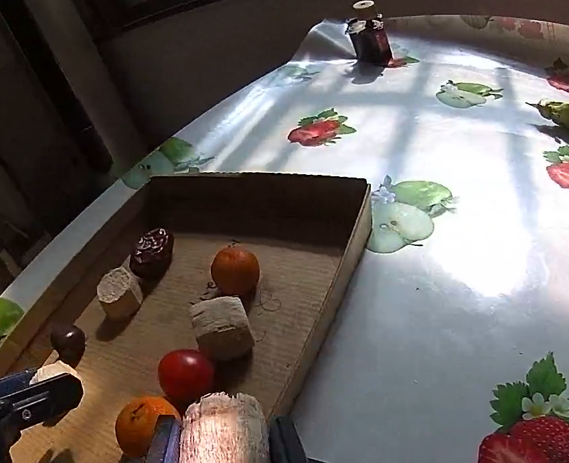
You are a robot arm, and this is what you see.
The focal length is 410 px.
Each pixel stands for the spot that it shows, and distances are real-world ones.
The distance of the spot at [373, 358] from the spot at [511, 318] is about 3 inches.
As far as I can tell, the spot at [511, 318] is 8 inches from the camera.
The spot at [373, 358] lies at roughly 8 inches from the camera.
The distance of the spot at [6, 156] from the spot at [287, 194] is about 72 inches.
